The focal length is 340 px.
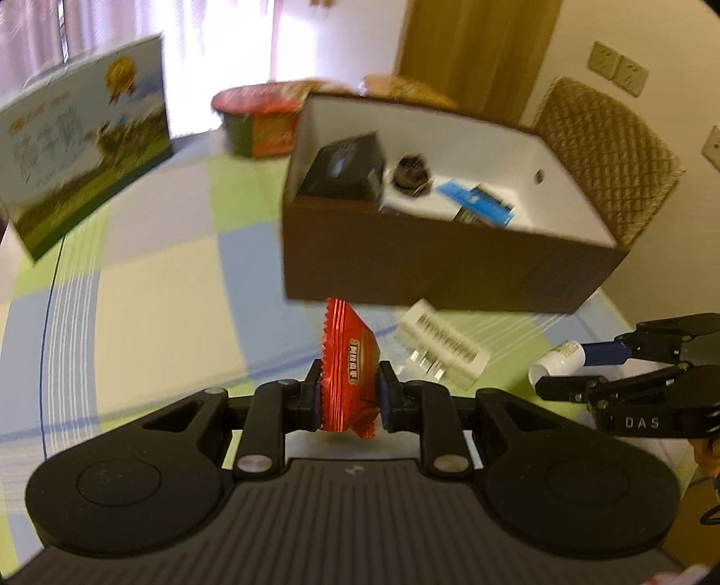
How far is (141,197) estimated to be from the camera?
0.376m

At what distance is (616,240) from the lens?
279 millimetres

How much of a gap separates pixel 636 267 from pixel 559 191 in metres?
0.576

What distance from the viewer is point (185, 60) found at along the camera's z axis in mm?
923

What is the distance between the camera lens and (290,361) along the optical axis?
27.8 centimetres

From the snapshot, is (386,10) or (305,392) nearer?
(305,392)

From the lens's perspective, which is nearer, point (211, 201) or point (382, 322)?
point (382, 322)

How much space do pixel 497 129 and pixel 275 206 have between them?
0.325 metres

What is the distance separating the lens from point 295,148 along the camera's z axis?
281mm

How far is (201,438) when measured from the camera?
0.066 m

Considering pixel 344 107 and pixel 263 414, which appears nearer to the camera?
pixel 263 414

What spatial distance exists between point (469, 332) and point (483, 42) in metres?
0.699

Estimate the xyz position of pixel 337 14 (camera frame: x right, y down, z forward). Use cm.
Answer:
(-4.5, -73.4, 68.1)

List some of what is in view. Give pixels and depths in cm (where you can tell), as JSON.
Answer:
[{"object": "red noodle bowl", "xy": [256, 117], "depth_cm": 38.0}, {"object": "quilted chair", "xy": [603, 157], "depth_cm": 62.0}, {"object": "bottle", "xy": [560, 357], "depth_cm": 20.8}, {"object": "brown box", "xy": [428, 274], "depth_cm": 28.4}, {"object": "milk carton box", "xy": [81, 139]}, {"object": "red snack packet", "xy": [348, 365], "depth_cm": 12.8}]

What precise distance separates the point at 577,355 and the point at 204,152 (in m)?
0.535

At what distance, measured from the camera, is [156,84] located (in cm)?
33.3

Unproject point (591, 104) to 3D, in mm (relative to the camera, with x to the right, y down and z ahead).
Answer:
(600, -463, 596)

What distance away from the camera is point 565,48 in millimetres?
612
